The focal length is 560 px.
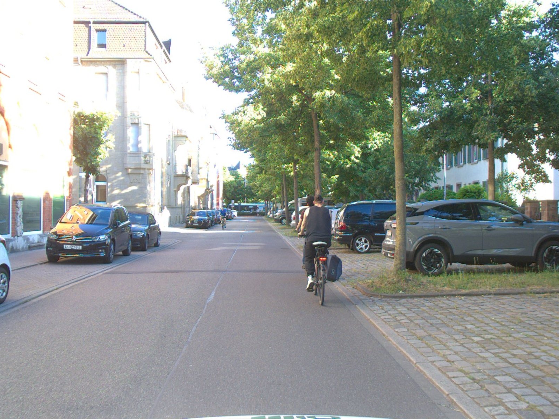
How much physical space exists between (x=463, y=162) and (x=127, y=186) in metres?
25.5

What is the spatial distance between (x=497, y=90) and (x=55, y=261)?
15447 mm

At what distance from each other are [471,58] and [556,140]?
1052 centimetres

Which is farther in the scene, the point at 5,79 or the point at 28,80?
the point at 28,80

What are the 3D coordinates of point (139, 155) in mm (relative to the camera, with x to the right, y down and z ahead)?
(-10090, -3704, 40478)

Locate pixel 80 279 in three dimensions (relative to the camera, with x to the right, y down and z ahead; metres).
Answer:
(-4.41, 1.48, 12.39)

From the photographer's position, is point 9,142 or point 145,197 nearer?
point 9,142

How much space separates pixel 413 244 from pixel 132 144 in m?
31.8

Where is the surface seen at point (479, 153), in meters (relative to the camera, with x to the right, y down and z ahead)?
(14.32, -3.80, 40.76)

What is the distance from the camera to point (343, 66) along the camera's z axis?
1080 centimetres

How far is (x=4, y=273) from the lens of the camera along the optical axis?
29.7 ft

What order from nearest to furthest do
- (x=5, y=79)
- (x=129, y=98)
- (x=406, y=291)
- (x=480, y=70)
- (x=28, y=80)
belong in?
(x=406, y=291)
(x=480, y=70)
(x=5, y=79)
(x=28, y=80)
(x=129, y=98)

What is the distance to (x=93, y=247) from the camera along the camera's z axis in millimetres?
15489

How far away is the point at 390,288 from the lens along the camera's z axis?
9.90 meters

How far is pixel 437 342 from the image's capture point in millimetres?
6406

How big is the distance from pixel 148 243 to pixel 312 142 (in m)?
7.77

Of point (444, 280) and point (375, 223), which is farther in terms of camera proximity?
point (375, 223)

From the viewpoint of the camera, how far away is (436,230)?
1238cm

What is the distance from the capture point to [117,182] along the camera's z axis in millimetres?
40773

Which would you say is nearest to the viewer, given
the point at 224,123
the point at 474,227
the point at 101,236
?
the point at 474,227

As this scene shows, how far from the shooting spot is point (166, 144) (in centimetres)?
4916

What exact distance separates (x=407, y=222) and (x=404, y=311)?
2726 mm

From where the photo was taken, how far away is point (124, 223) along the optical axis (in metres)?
18.0
